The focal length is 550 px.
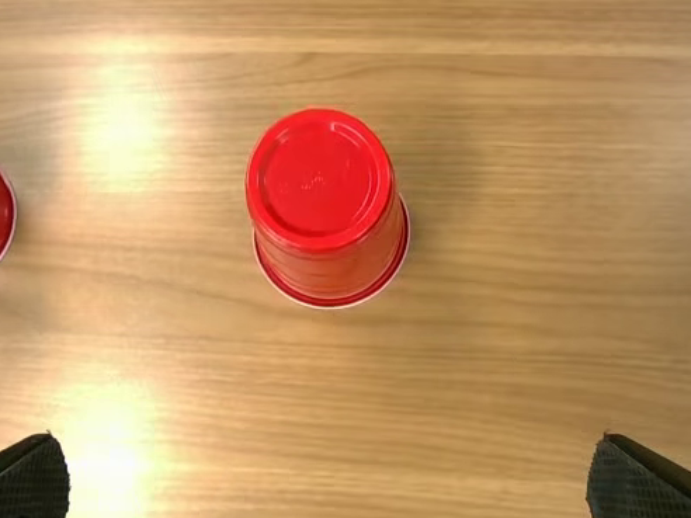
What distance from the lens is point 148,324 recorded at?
332mm

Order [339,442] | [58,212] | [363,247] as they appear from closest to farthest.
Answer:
[363,247]
[339,442]
[58,212]

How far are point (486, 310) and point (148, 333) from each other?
0.677 ft

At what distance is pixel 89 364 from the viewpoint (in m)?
0.329

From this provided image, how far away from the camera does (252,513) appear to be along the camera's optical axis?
0.314m

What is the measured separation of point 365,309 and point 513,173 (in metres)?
0.124

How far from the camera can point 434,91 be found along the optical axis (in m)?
0.349

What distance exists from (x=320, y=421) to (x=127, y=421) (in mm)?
118

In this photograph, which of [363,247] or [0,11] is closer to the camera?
[363,247]

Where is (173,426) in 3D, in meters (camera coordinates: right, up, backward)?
(-0.104, -0.101, -0.323)

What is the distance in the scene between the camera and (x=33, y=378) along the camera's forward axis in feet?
1.079

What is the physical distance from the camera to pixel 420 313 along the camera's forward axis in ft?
1.079

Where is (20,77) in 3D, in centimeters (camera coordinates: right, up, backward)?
(-21.9, 12.2, -35.8)

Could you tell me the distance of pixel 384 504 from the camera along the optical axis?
1.028 feet

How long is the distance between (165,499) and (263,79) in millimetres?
268

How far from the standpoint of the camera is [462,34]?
1.161 feet

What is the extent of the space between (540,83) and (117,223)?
282 millimetres

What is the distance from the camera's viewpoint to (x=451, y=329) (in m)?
0.327

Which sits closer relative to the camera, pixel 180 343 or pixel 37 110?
pixel 180 343

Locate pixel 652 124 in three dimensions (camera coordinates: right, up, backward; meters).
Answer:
(0.190, 0.083, -0.342)

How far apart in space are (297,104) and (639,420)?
28.0cm

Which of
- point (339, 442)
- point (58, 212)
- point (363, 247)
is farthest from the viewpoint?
point (58, 212)

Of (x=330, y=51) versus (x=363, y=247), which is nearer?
(x=363, y=247)
